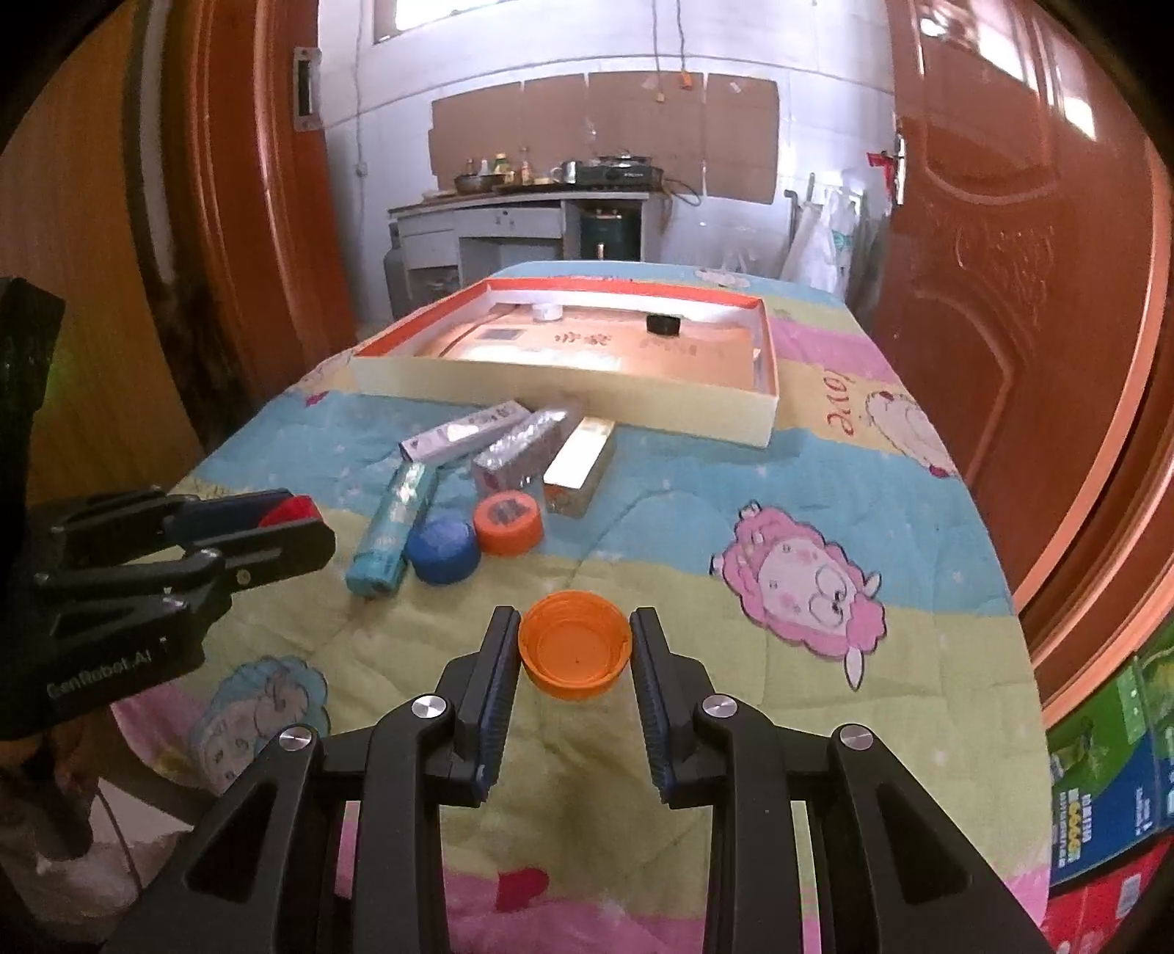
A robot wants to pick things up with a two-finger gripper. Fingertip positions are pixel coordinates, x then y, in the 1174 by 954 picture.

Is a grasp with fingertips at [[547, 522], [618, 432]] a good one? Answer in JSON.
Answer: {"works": true}

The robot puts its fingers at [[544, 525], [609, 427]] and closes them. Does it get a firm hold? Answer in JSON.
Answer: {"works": true}

